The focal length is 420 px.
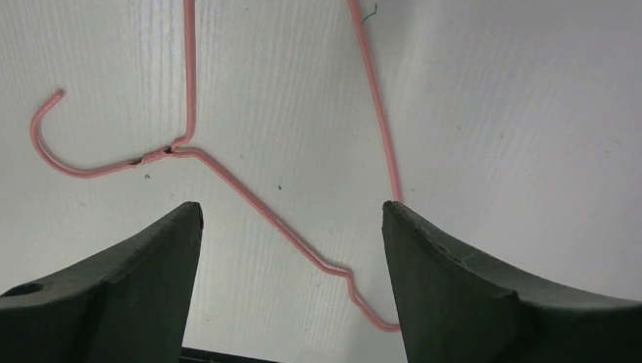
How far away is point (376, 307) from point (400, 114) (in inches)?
6.53

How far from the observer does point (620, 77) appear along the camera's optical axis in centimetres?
23.1

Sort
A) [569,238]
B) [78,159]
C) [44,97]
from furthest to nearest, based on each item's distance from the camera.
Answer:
1. [569,238]
2. [78,159]
3. [44,97]

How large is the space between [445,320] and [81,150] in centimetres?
25.9

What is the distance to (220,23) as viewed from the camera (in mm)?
220

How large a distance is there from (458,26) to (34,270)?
1.182ft

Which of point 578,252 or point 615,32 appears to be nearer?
point 615,32

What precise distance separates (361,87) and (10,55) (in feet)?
0.675

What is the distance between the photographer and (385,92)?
0.786 feet

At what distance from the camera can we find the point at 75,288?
72mm

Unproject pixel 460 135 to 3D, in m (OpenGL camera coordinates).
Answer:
(0.081, 0.027, -0.253)

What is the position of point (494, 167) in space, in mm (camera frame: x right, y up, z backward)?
(105, 9, -264)

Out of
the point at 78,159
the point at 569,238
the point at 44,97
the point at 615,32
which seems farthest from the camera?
the point at 569,238

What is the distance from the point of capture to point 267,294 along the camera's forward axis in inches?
13.26

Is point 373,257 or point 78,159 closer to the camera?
point 78,159

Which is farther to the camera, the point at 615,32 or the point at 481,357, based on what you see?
the point at 615,32

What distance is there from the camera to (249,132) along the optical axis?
0.843 feet

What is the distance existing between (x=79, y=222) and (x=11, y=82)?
0.357 feet

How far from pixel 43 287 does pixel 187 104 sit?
188mm

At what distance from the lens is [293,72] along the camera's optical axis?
9.22 inches

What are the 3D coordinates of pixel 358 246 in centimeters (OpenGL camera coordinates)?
(2.6, -4.6, -30.5)

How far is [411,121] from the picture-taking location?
0.249 metres

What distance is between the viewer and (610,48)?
8.76 inches
